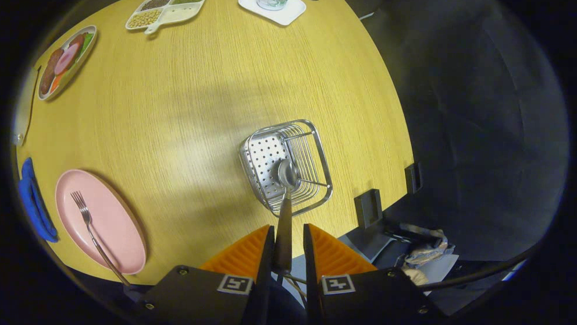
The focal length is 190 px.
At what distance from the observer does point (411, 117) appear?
26.53 inches

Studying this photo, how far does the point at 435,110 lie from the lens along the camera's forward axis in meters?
0.548

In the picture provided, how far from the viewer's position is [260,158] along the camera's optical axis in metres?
0.267

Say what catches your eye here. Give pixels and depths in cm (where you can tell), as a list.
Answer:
- pink plate (111, 210)
- spoon (285, 210)
- wooden table (196, 111): 23.9 cm
- fork (91, 230)
- white square coaster (289, 13): 28.6 cm
- white divided tray (168, 7)

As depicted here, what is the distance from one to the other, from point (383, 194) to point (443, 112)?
1.652 ft

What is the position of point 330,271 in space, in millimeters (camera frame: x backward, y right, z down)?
(-82, 21, 65)

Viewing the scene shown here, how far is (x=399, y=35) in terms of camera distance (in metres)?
0.463

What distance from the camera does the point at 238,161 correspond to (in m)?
0.262

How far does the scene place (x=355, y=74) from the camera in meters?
0.349

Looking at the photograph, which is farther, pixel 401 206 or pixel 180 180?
pixel 401 206

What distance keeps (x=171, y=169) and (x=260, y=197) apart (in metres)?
0.132

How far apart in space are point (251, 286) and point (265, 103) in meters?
0.268

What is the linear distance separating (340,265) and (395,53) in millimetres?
808

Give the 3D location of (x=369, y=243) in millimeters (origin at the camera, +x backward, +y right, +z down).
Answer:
(-1278, 627, 734)

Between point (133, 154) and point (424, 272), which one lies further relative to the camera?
point (424, 272)

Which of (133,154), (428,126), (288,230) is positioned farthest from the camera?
(428,126)

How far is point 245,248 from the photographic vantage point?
0.350 ft

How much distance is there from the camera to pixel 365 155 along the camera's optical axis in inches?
13.81
